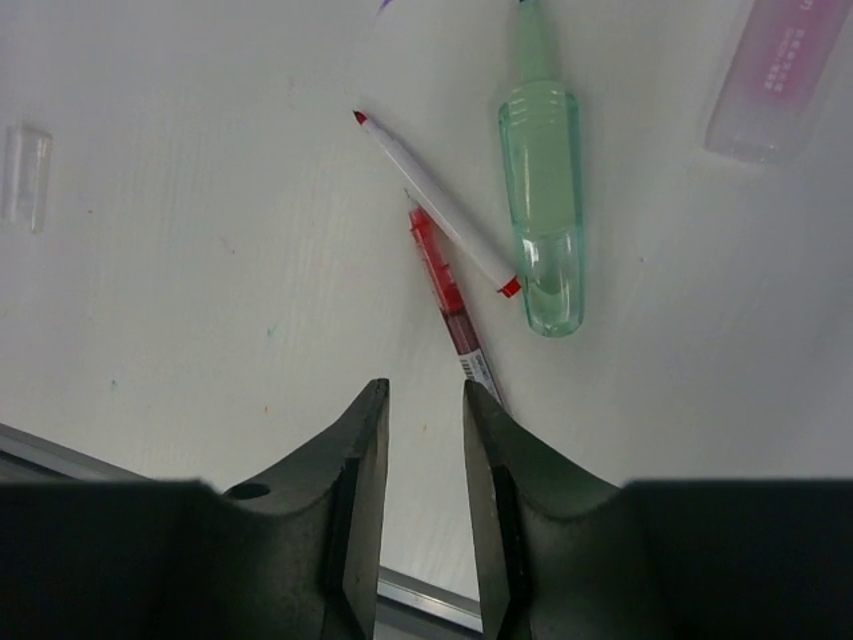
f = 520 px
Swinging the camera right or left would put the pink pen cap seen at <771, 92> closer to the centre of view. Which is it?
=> Right
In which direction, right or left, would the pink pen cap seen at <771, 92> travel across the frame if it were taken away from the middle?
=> Right
